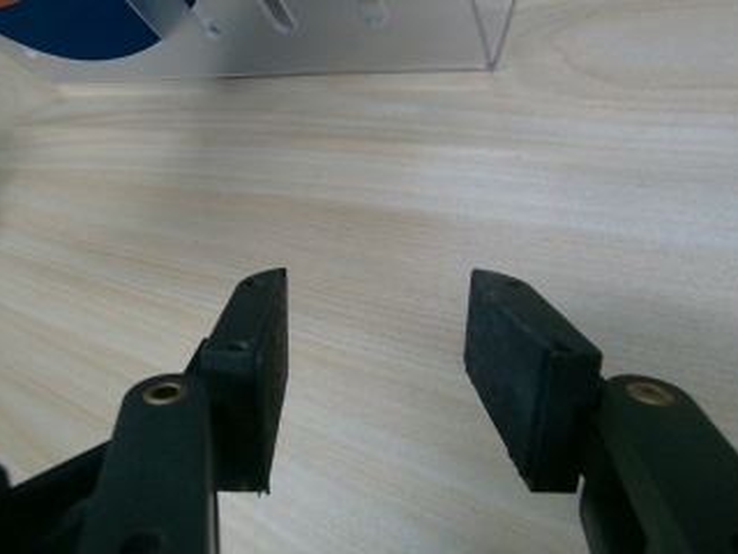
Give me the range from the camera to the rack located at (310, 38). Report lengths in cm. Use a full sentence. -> The estimated depth of the rack located at (310, 38) from the camera is 19.3 cm.
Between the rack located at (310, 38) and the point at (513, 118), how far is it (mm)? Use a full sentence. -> The distance separating the point at (513, 118) and the rack located at (310, 38) is roughly 84 mm.
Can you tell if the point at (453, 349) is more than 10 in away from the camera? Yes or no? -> No
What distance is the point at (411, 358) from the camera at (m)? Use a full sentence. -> The camera is separated from the point at (411, 358) by 0.157 m.
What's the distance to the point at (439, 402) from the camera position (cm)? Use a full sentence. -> In this image, the depth of the point at (439, 402) is roughly 14.9 cm.
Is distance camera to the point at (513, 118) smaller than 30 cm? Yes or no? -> Yes
